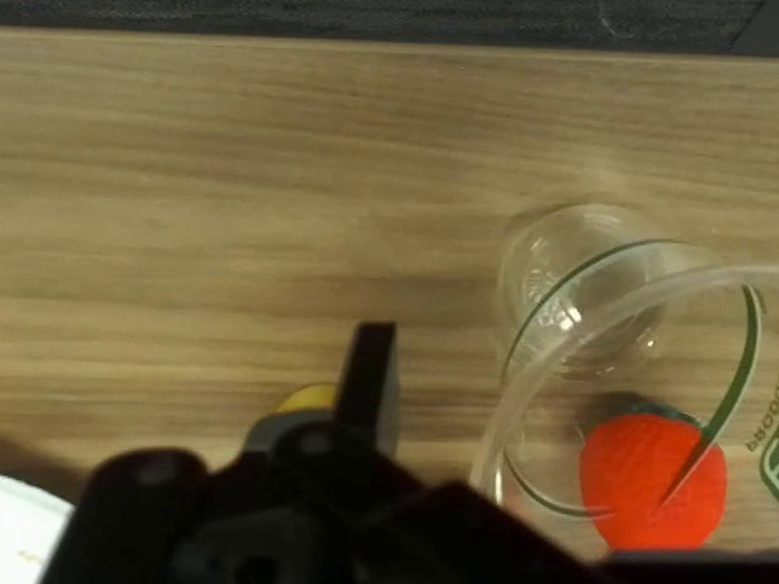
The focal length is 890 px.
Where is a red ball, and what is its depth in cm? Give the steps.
Position in the image: (641, 443)
Endpoints: (581, 482), (726, 478)
Size in the image = √((726 − 581)² + (482 − 478)²) = 145 px
True size ≈ 4.2 cm
Distance from the camera = focal length × true size ÷ size in the image = 890 × 4.2 ÷ 145 = 25.8 cm
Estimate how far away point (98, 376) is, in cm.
26.2
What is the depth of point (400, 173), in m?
0.25
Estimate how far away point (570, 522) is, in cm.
29.7
